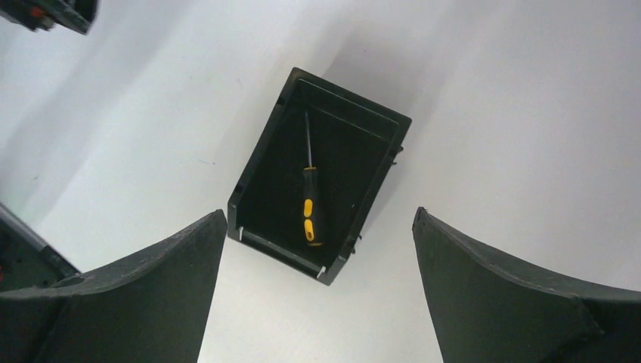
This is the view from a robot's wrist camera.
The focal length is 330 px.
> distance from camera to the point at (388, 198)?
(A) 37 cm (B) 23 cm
(A) 37 cm
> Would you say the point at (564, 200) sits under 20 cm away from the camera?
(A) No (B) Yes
(A) No
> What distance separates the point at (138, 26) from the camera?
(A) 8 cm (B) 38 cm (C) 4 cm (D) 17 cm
(B) 38 cm
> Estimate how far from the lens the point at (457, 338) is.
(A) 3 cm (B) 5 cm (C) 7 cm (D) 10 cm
(D) 10 cm
